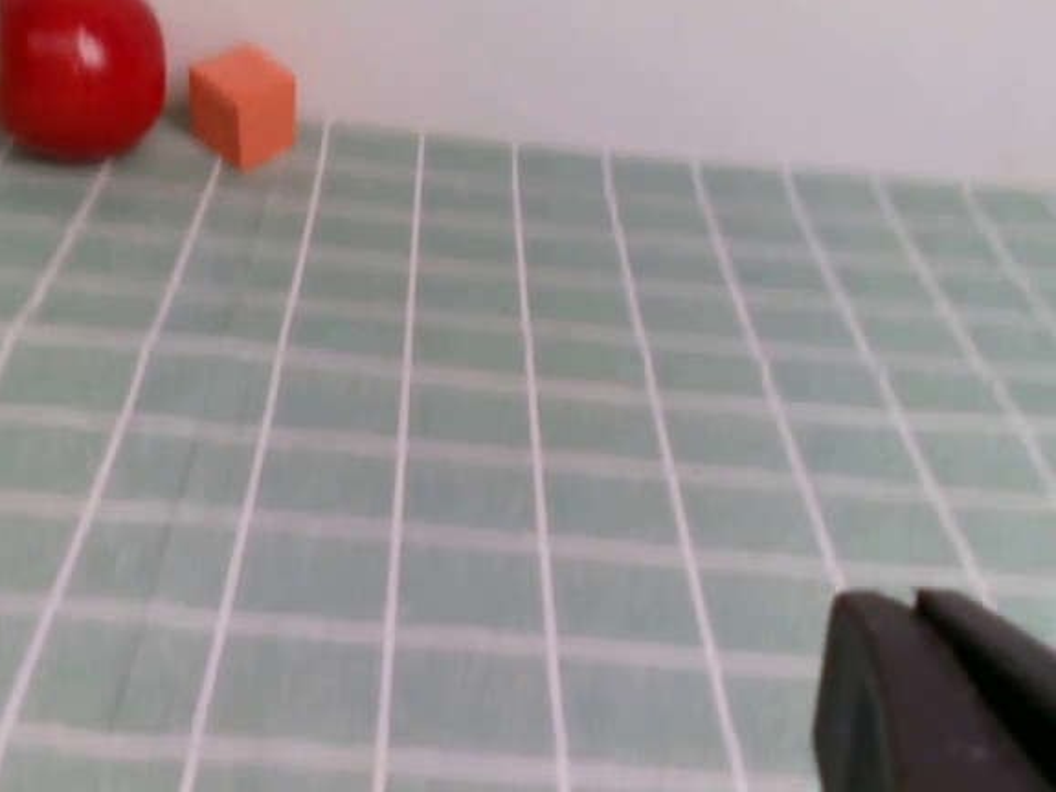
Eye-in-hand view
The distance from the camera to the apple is 47.0 cm.
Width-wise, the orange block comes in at 4.8 cm.
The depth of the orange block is 51.6 cm.
